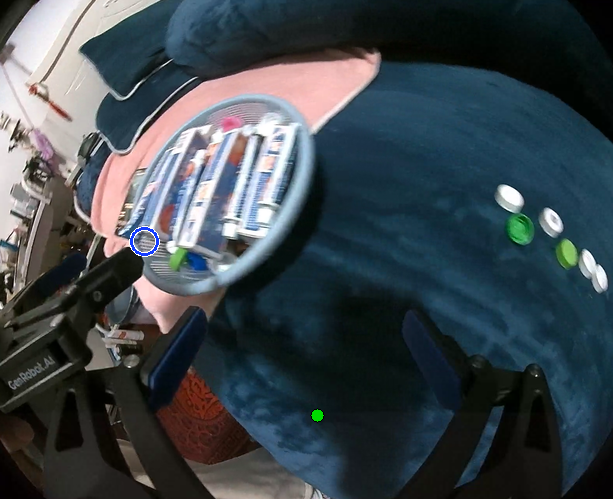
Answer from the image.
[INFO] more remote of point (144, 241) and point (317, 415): point (144, 241)
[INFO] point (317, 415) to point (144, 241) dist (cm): 27.7
